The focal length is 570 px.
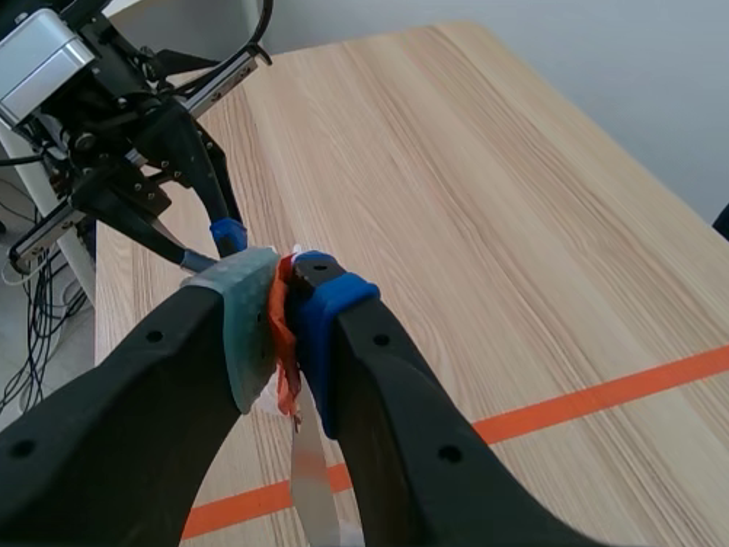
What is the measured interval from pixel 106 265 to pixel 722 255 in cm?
60.2

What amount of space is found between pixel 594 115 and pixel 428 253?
2.374ft

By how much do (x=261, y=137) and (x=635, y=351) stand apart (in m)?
0.488

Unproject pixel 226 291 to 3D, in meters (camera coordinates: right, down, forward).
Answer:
(-0.025, 0.003, 0.103)

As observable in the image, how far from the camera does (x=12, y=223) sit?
1648mm

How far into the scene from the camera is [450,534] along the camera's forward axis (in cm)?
5.7

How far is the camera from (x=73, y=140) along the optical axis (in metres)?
0.253

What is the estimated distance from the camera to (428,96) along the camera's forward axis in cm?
76.3

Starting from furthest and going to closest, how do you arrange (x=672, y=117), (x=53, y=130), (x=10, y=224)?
(x=10, y=224)
(x=672, y=117)
(x=53, y=130)

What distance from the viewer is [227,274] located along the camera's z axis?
11.0 cm

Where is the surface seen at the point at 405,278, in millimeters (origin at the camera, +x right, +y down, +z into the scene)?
(38, 5, 545)

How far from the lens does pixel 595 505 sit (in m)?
0.396

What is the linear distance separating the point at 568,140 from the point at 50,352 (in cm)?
123.0

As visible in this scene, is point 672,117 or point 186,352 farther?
point 672,117

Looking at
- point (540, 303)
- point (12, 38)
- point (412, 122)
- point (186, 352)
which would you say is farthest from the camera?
point (412, 122)

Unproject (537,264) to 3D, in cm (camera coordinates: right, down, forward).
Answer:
(16.4, -0.9, 55.0)

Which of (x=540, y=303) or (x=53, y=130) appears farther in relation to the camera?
(x=540, y=303)

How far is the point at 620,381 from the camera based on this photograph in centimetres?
45.9

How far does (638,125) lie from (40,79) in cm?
110.3

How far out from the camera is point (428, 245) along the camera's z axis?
0.573m

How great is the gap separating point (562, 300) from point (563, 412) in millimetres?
114

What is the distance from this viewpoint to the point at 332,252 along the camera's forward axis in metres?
0.573

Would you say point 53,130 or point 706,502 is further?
point 706,502
